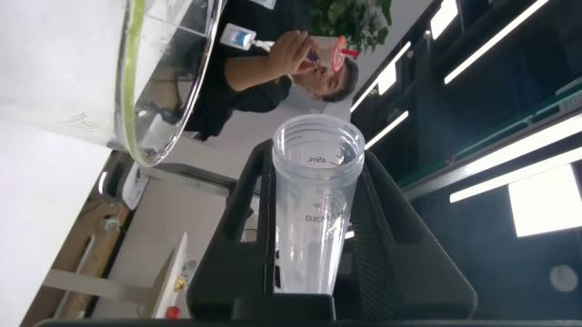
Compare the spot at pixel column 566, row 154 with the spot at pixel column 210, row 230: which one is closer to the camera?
The spot at pixel column 566, row 154, by the look of it.
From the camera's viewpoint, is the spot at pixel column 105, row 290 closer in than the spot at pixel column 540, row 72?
Yes.
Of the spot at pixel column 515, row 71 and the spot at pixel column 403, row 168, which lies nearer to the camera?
The spot at pixel column 515, row 71 is nearer.
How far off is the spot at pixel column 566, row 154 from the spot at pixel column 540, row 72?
That's roughly 3.5 feet.
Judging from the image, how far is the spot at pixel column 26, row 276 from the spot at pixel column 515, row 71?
About 12.6 feet, straight-line.
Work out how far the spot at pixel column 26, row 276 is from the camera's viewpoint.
Estimated at 0.7 feet.
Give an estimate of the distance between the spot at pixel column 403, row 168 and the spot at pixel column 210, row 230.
I'd say 9.7 feet.
